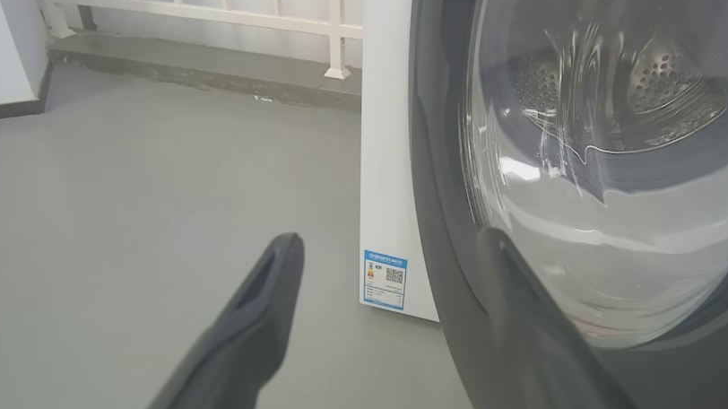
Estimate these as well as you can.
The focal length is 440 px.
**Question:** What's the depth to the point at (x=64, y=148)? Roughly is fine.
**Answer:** The image puts the point at (x=64, y=148) at a depth of 106 cm.

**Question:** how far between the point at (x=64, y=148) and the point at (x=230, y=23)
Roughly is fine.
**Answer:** The segment joining the point at (x=64, y=148) and the point at (x=230, y=23) has a length of 56 cm.

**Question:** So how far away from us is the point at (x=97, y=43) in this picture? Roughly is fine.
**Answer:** The distance between the lens and the point at (x=97, y=43) is 135 cm.

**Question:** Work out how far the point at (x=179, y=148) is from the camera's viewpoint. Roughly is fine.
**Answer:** The distance from the camera to the point at (x=179, y=148) is 108 cm.

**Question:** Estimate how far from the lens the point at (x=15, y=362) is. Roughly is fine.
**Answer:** The camera sees the point at (x=15, y=362) at a depth of 62 cm.

